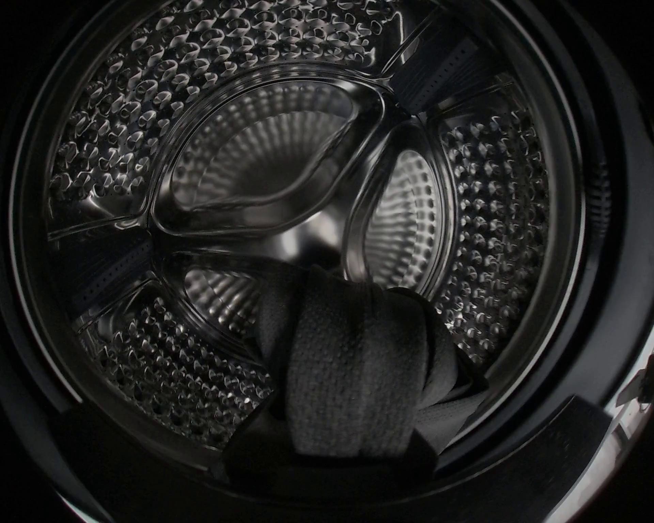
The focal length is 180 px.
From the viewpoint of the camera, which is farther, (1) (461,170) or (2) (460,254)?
(2) (460,254)

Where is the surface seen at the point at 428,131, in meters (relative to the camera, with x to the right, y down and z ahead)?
(0.165, -0.210, 0.221)

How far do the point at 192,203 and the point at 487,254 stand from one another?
43.6 centimetres

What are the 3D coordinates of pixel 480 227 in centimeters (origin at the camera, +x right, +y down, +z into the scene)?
(24.2, -5.3, 22.1)

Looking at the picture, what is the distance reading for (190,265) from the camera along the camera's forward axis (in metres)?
0.224

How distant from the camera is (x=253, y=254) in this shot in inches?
8.49

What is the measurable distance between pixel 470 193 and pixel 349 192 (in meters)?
0.200

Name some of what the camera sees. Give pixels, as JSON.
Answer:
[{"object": "steel drum", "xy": [258, 158]}]

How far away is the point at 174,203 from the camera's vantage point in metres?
0.197

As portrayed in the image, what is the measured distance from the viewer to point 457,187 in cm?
23.9

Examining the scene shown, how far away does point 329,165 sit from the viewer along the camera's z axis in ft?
0.662

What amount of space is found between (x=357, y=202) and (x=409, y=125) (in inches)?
6.38

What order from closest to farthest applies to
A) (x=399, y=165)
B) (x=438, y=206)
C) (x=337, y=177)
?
(x=337, y=177), (x=399, y=165), (x=438, y=206)

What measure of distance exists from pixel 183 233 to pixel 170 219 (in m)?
0.031

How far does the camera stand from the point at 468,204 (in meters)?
0.231

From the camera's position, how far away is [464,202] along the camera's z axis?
9.37 inches

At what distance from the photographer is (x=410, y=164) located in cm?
25.1
